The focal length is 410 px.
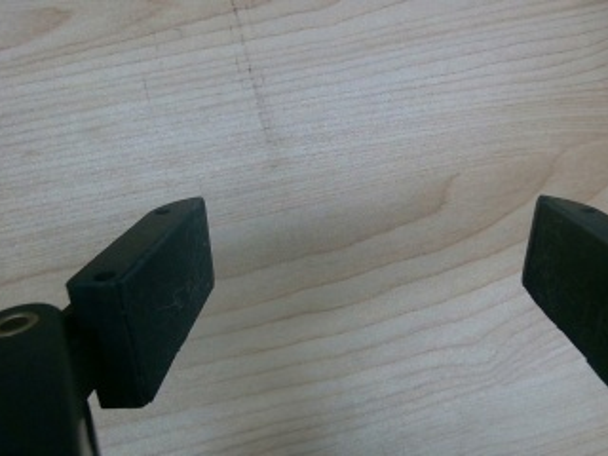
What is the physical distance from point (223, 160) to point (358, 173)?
0.170 ft

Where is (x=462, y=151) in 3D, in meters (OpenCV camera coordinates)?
(0.067, -0.032, 0.168)

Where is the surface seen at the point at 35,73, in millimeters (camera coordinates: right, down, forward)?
(-97, -56, 158)

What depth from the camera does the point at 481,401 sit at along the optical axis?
15.1cm

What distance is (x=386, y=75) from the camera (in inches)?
6.72

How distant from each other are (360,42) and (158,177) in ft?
0.32

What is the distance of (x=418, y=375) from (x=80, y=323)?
0.12 m

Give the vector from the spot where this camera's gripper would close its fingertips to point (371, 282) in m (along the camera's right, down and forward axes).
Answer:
(0.011, 0.025, 0.049)

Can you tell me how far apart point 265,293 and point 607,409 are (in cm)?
14.4

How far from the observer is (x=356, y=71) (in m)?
0.17

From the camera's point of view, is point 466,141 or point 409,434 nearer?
point 409,434

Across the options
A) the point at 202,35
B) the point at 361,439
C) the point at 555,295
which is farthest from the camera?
the point at 202,35

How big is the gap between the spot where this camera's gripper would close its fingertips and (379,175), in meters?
0.06

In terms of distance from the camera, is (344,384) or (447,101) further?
(447,101)

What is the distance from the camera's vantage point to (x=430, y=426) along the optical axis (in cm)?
14.8

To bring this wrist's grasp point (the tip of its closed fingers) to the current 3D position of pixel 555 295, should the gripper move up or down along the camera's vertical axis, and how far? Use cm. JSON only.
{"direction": "down", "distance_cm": 2.0}

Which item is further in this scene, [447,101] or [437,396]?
[447,101]

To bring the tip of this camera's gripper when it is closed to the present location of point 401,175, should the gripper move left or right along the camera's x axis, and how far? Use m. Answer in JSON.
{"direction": "right", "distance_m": 0.025}

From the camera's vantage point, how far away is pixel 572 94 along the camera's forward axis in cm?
17.7

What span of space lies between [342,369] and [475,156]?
4.01 inches

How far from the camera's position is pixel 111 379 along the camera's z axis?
2.95 inches

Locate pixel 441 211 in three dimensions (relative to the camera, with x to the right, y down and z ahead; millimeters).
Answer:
(56, -7, 163)

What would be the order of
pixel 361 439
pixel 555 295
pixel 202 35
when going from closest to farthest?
1. pixel 555 295
2. pixel 361 439
3. pixel 202 35

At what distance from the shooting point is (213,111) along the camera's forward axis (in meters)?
0.16

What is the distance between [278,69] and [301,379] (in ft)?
0.39

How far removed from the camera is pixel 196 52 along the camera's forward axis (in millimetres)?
165

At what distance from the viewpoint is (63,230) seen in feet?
0.49
